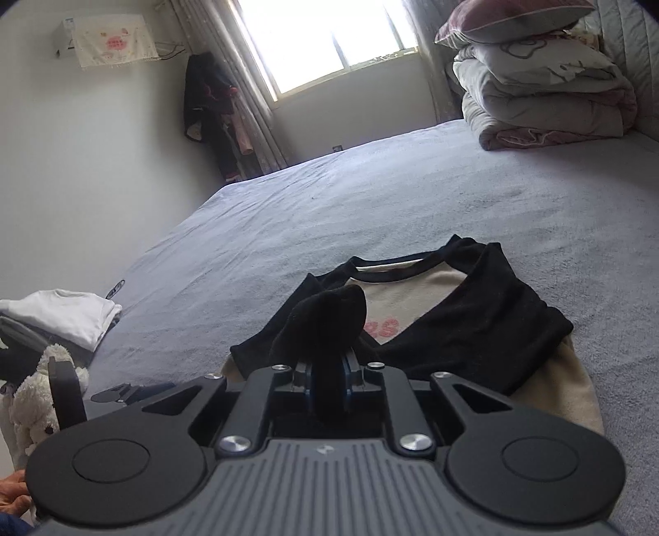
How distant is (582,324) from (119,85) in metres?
2.69

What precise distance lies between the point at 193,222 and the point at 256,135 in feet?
4.64

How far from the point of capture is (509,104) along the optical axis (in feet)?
1.91

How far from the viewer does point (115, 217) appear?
5.357 feet

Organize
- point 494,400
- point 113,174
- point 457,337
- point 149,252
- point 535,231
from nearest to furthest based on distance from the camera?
point 494,400 → point 457,337 → point 535,231 → point 149,252 → point 113,174

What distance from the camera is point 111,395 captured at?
0.945 feet

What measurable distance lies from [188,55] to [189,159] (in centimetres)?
109.1

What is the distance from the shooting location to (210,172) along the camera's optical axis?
249.6 centimetres

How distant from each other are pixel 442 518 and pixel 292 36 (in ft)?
9.74

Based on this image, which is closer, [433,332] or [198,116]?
[433,332]

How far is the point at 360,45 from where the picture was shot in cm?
199.9

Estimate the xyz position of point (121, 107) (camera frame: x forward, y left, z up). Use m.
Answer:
(1.609, 1.495, 1.257)

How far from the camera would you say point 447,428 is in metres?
0.07

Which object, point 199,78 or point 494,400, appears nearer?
point 494,400

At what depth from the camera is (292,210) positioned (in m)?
0.86

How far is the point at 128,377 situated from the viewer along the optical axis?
1.390 ft

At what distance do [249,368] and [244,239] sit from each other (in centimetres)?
53.2

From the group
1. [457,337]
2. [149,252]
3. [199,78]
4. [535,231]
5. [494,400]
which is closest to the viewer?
[494,400]

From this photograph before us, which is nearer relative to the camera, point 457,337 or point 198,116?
point 457,337

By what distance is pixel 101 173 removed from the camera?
1.52 m

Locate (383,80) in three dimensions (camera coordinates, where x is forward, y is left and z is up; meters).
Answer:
(2.032, -0.462, 1.577)

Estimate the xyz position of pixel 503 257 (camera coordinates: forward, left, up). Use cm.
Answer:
(31.8, -21.1, 2.5)

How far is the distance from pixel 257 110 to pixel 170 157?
838 mm
